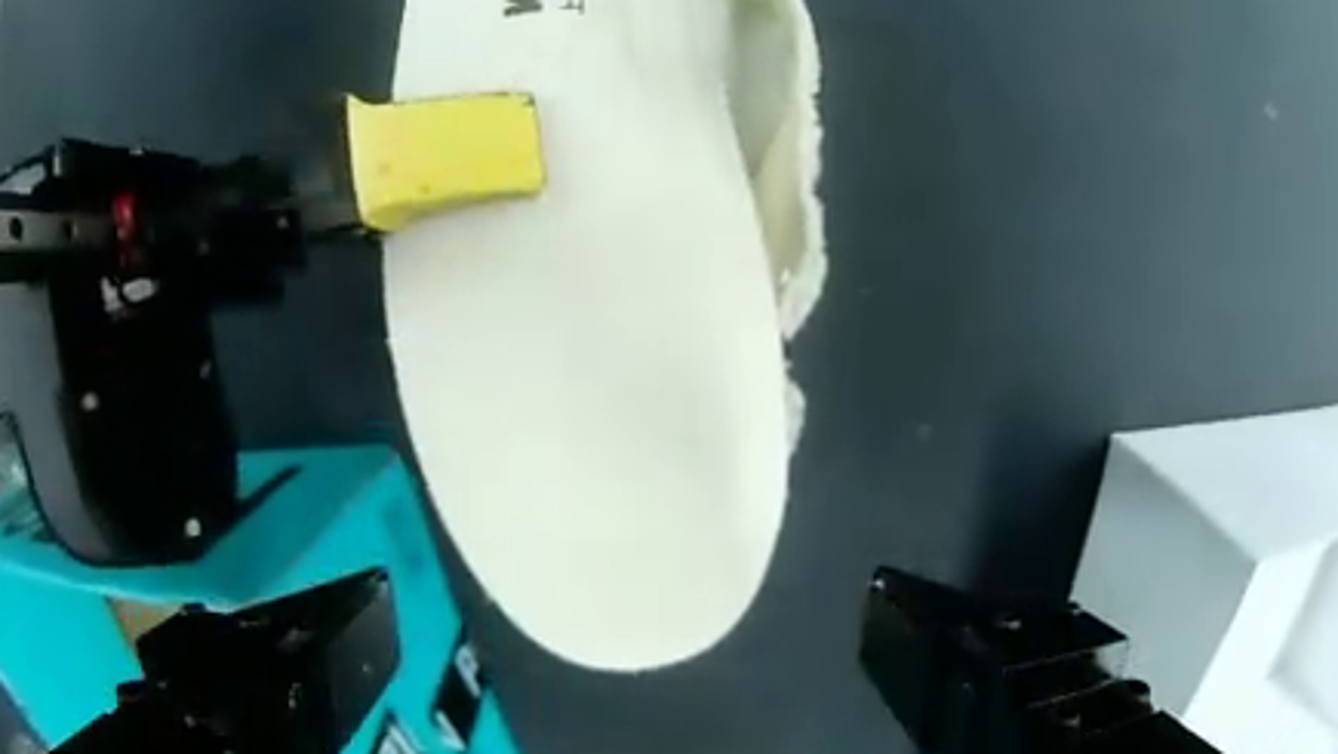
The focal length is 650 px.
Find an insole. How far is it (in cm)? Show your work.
Location: (579, 186)
Endpoints: (384, 244), (744, 178)
Apparent size = sqrt((744 - 384)^2 + (244 - 178)^2) = 366 px
Physical size: about 7.9 cm
Depth = focal length * physical size / apparent size = 650 * 7.9 / 366 = 14.0 cm
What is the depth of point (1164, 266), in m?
0.267
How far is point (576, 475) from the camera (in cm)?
13.9
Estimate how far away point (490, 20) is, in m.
0.129
